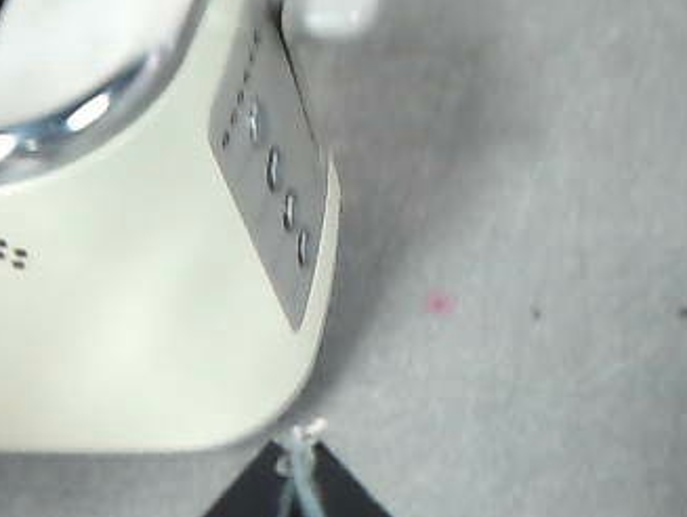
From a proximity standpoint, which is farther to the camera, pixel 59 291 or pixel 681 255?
pixel 681 255

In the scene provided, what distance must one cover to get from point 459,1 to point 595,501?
248mm

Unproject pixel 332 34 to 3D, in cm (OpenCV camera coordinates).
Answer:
(-0.3, -6.4, 27.1)

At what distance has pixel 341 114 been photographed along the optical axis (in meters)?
0.43

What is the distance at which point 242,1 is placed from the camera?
0.821 feet

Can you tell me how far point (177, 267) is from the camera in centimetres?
25.2

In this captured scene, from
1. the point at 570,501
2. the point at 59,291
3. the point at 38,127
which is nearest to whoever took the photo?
the point at 38,127

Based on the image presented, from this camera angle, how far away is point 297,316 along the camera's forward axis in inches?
12.39

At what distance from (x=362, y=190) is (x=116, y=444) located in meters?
0.15

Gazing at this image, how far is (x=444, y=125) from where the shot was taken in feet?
1.37

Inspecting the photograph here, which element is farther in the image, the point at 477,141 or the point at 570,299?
the point at 477,141

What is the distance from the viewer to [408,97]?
429 millimetres

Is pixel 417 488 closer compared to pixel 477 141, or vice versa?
pixel 417 488

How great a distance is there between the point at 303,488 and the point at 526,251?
276 mm

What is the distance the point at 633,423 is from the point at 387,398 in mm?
86

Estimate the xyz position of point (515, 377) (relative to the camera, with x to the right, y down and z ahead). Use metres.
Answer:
(0.063, 0.043, 0.346)

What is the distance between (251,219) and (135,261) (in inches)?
1.59

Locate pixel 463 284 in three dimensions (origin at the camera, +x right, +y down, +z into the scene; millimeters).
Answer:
(47, 10, 371)

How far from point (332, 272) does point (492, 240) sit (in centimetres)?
6.5

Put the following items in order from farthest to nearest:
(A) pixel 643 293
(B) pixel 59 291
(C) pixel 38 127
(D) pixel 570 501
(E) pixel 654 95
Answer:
1. (E) pixel 654 95
2. (A) pixel 643 293
3. (D) pixel 570 501
4. (B) pixel 59 291
5. (C) pixel 38 127

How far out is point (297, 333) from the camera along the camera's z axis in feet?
1.04

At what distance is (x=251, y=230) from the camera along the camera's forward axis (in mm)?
269

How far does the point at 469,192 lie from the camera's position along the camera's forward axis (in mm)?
395
